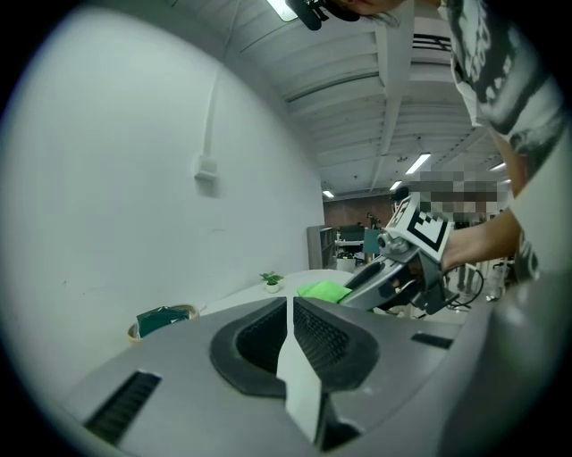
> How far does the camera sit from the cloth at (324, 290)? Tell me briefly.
From the viewpoint of this photo, the cloth at (324, 290) is 0.175 meters away.
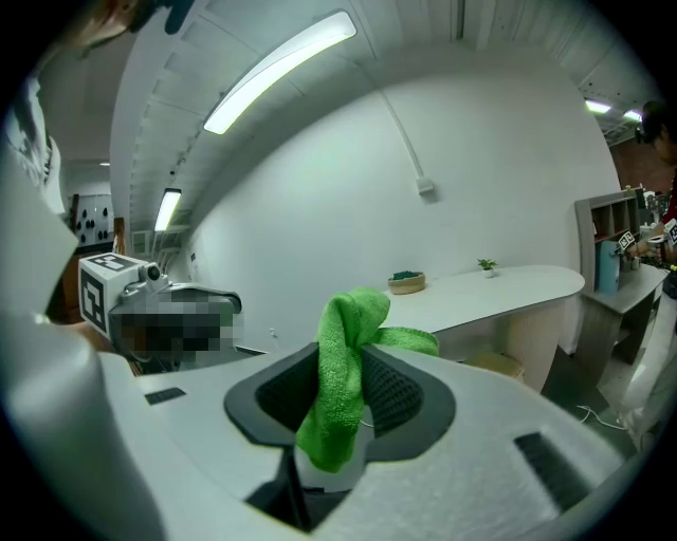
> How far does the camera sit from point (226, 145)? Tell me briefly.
From the viewpoint of this photo, point (226, 145) is 1.378 meters away.
